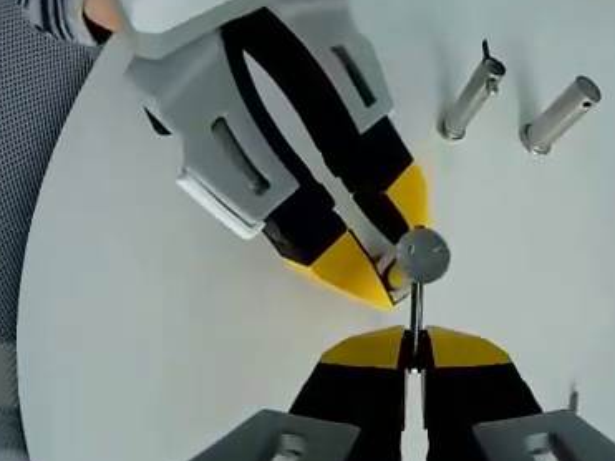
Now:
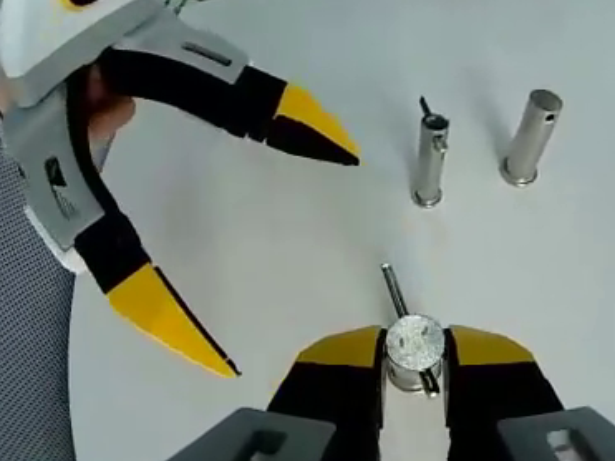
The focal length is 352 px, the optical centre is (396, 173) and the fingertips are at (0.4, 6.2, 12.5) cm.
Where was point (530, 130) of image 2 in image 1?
[564, 108]
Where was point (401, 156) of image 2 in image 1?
[438, 87]
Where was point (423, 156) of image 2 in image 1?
[468, 93]
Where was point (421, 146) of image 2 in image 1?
[470, 83]
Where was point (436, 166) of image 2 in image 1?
[474, 106]
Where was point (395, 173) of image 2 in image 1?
[428, 99]
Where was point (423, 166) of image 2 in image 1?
[463, 102]
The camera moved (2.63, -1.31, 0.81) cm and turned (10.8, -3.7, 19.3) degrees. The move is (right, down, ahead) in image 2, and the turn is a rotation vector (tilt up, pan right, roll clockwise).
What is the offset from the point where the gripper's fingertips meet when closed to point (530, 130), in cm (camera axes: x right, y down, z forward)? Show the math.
Match in image 1: (564, 108)
Lens distortion: too large to triangulate
Depth by eye ≈ 18.7 cm
Right of the camera ≈ 7.6 cm
Down from the camera ≈ -2.5 cm
Offset = (right, down, depth) - fingertips = (7.6, -2.5, 18.7) - (0.4, 6.2, 12.5) = (7.2, -8.7, 6.2) cm
Between the fingers? no
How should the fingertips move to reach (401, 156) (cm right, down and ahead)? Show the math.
Match in image 1: (438, 87)
Lens distortion: small
Corrected for the turn = (438, 87) rotated by (-10.8, 3.7, -19.3) degrees = (440, 141)
Disparity in x = 440 - 401 = 39 px
Pixels from centre = 440 - 396 = 44 px
Depth = (focal length * move right - pixels from centre * move ahead) / disparity = (352 * 2.63 - 44 * 0.81) / 39 = (925.76 - 35.64) / 39 = 890.12 / 39 = 22.8 cm
Right of the camera = (x - centre x) * depth / focal length = (401 - 396) * 22.8 / 352 = 0.3 cm
Down from the camera = (y - centre y) * depth / focal length = (156 - 173) * 22.8 / 352 = -1.1 cm
Offset = (right, down, depth) - fingertips = (0.3, -1.1, 22.8) - (0.4, 6.2, 12.5) = (-0.1, -7.3, 10.3) cm
Between the fingers? no
